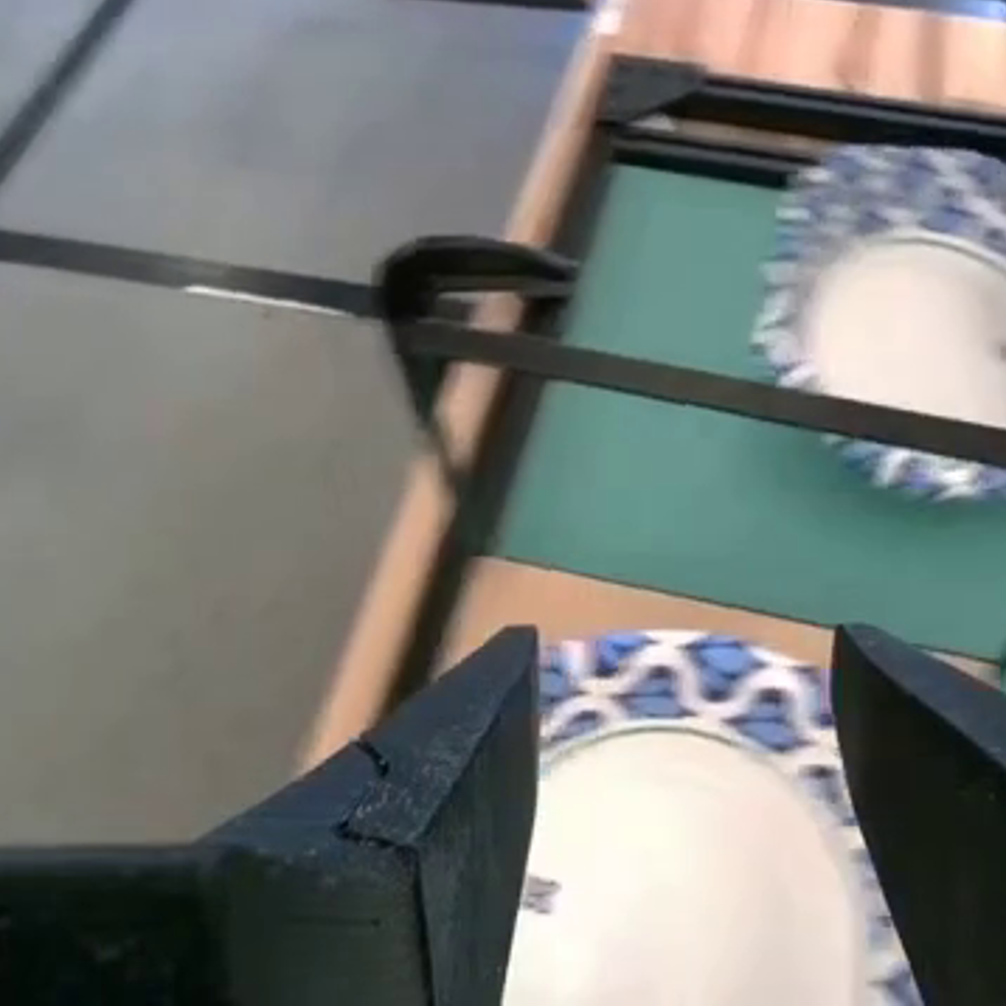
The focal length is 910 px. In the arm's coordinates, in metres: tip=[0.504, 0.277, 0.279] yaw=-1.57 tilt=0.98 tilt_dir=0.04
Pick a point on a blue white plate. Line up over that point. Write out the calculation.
Blue white plate: pixel (954, 307)
Going straight down, the gripper lands at: (677, 961)
Error right in the image ≈ 0.158 m
Error up in the image ≈ 0.313 m
Image right, in the arm's axes = (cos(yaw), sin(yaw)) = (cos(-1.57), sin(-1.57)) = (0.001, -1.000)
Image up, in the arm's axes = (-sin(yaw), cos(yaw)) = (1.000, 0.001)
Move = error right * image right + error up * image up = 0.158 * (0.001, -1.000) + 0.313 * (1.000, 0.001) = (0.313, -0.158) m
New position = tip + move = (0.504, 0.277) + (0.313, -0.158) = (0.817, 0.119) m
Distance to move = sqrt(0.313^2 + (-0.158)^2) = 0.351 m
Lined up already (within 0.02 m)? 0.351 >= 0.02, so no
